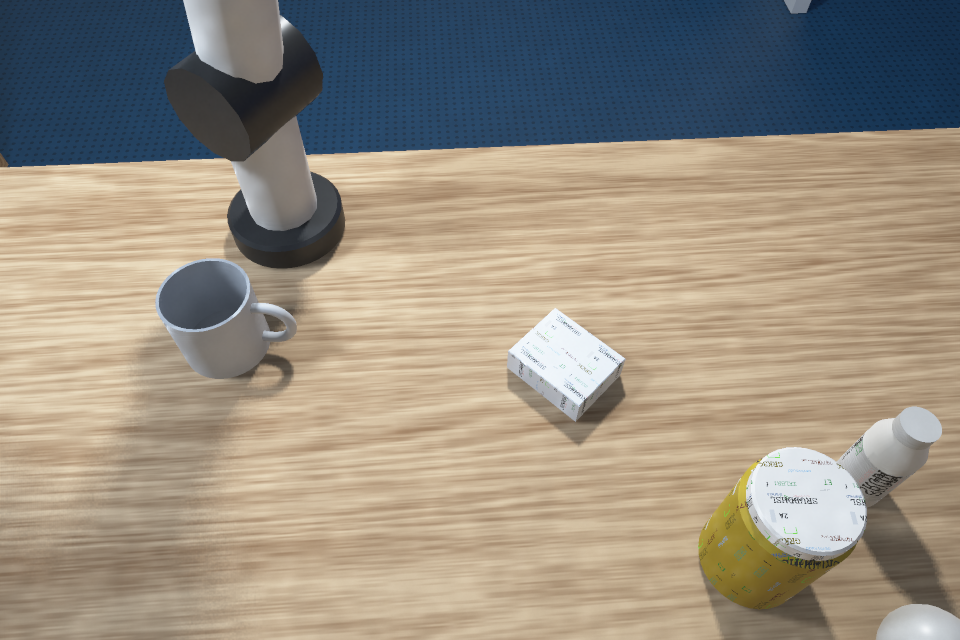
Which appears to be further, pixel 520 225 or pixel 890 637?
pixel 520 225

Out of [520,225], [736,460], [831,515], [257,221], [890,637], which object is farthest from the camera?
[520,225]

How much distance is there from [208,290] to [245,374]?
0.298ft

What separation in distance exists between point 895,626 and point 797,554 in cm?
12.6

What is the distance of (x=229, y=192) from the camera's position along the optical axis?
0.833 meters

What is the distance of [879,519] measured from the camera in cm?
61.5

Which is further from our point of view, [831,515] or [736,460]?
[736,460]

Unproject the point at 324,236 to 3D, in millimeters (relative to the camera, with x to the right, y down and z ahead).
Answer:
(-164, -88, 755)

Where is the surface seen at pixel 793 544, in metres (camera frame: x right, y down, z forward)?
(0.203, 0.146, 0.466)

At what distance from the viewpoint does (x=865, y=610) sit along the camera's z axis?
57.2 centimetres

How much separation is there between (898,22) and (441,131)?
1.431m

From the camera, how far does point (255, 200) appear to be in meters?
0.721

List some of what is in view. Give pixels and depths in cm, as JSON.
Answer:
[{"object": "jar", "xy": [782, 527], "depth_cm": 47.2}, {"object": "bottle", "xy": [891, 452], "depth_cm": 55.4}]

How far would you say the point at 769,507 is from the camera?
480 millimetres

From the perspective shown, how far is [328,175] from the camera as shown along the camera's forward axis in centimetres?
85.0

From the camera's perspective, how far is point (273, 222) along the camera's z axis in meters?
0.743

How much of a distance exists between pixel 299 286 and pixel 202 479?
8.71 inches

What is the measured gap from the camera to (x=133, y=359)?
0.702 metres
